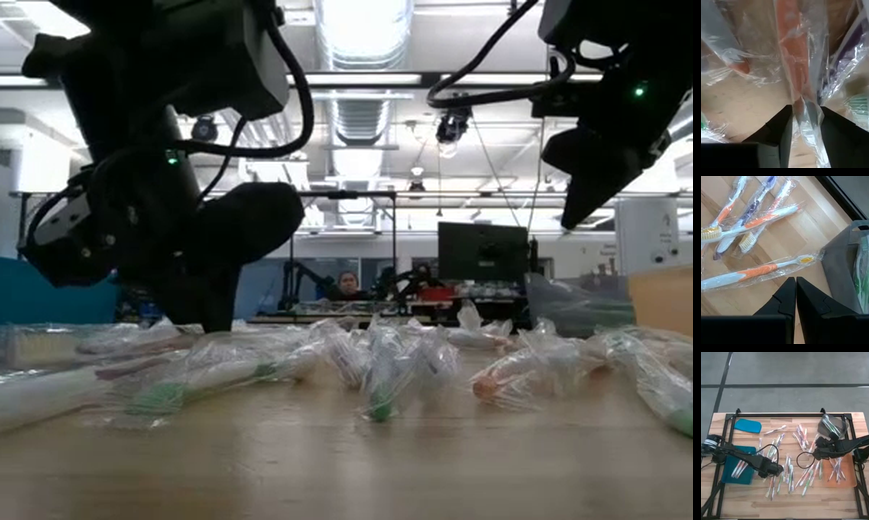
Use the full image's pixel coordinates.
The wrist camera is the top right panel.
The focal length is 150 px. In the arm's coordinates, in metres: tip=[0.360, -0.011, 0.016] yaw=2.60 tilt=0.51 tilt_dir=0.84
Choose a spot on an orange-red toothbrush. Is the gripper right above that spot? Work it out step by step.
Orange-red toothbrush: pixel (797, 59)
Spot straight below the gripper: (806, 111)
Gap right in the picture: about -0.008 m
Gap up in the picture: about 0.046 m
Picture right, in the arm's axes = (cos(yaw), sin(yaw)) = (cos(2.60), sin(2.60)) = (-0.857, 0.516)
Picture up, in the arm's axes = (-sin(yaw), cos(yaw)) = (-0.516, -0.857)
Move = gap right * picture right + gap up * picture up = -0.008 * (-0.857, 0.516) + 0.046 * (-0.516, -0.857) = (-0.017, -0.044) m
New position = tip + move = (0.360, -0.011) + (-0.017, -0.044) = (0.343, -0.055) m
Length of the move = sqrt((-0.017)^2 + (-0.044)^2) = 0.047 m
Lined up (within 0.02 m)? 0.047 >= 0.02, so no
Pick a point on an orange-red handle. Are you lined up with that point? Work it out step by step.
Orange-red handle: pixel (793, 42)
Spot straight below the gripper: (806, 111)
Gap right in the picture: about -0.010 m
Gap up in the picture: about 0.055 m
Picture right, in the arm's axes = (cos(yaw), sin(yaw)) = (cos(2.60), sin(2.60)) = (-0.857, 0.516)
Picture up, in the arm's axes = (-sin(yaw), cos(yaw)) = (-0.516, -0.857)
Move = gap right * picture right + gap up * picture up = -0.010 * (-0.857, 0.516) + 0.055 * (-0.516, -0.857) = (-0.020, -0.052) m
New position = tip + move = (0.360, -0.011) + (-0.020, -0.052) = (0.340, -0.063) m
Length of the move = sqrt((-0.020)^2 + (-0.052)^2) = 0.056 m
Lined up (within 0.02 m)? 0.056 >= 0.02, so no
